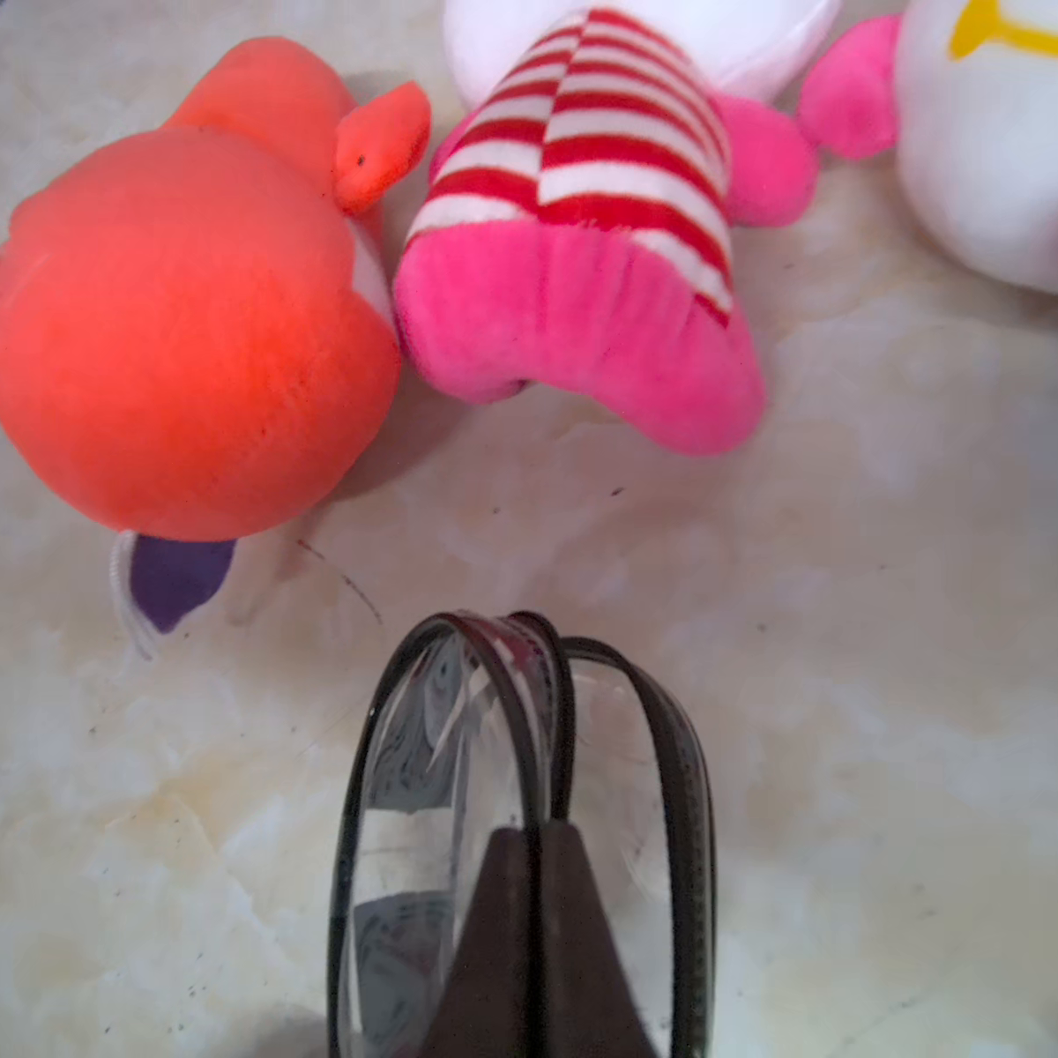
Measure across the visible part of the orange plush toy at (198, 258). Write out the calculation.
Real size ≈ 15.3 cm
Endpoints: (163, 540), (224, 56)
Size in pixels = √((224 − 163)² + (540 − 56)²) = 488 px
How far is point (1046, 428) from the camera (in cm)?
16.9
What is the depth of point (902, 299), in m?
0.190
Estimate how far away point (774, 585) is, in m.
0.174
